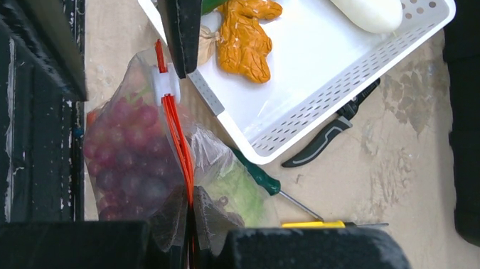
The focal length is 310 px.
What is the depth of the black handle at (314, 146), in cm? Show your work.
Real size ~ 9.4 cm
Opposite edges: (291, 167), (346, 119)
Apparent size = sqrt((346 - 291)**2 + (167 - 119)**2) = 73 px
Depth = focal length * real size / apparent size = 310 * 9.4 / 73 = 39.9 cm
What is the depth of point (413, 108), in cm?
41.6
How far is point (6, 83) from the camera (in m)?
0.332
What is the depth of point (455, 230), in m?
0.411
